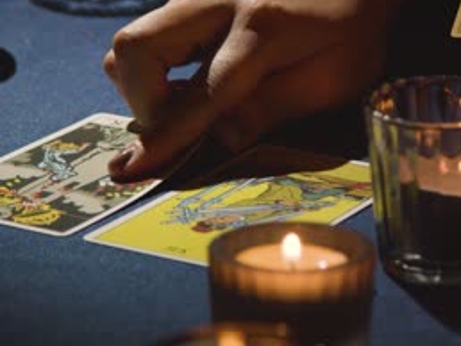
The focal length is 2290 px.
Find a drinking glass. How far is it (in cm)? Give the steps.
Location: (442, 177)
Endpoints: (440, 77), (444, 282)
Apparent size = √((444 − 440)² + (282 − 77)²) = 205 px
Actual size ≈ 7.0 cm
Depth = focal length × actual size / apparent size = 2290 × 7.0 / 205 = 78.2 cm
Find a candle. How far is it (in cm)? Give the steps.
Location: (292, 255)
Endpoints: (238, 255), (347, 259)
Apparent size = √((347 − 238)² + (259 − 255)²) = 109 px
Actual size ≈ 3.5 cm
Depth = focal length × actual size / apparent size = 2290 × 3.5 / 109 = 73.5 cm
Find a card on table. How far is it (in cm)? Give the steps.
Location: (242, 204)
Endpoints: (88, 239), (367, 172)
Apparent size = √((367 − 88)² + (239 − 172)²) = 287 px
Actual size ≈ 10.8 cm
Depth = focal length × actual size / apparent size = 2290 × 10.8 / 287 = 86.2 cm
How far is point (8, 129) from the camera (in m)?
0.95
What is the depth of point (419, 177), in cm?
77.6
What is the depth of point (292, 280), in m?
0.71
